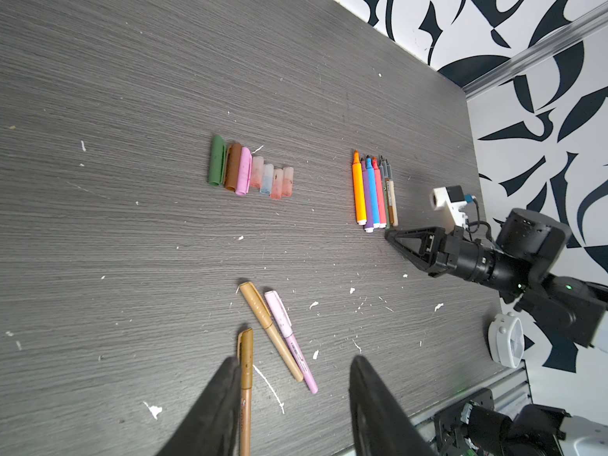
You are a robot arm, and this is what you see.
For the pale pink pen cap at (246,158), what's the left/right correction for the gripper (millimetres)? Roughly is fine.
left: 56 mm
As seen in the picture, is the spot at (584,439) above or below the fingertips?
below
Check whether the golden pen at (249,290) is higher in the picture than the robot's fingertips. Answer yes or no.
yes
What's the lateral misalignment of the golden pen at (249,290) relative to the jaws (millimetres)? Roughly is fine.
left: 49 mm
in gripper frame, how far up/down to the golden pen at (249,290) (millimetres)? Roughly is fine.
down: 115 mm
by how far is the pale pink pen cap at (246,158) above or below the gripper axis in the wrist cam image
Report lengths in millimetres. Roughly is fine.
up: 8 mm
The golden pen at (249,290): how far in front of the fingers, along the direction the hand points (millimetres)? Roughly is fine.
181 mm
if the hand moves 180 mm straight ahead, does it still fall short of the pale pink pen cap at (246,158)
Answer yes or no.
yes
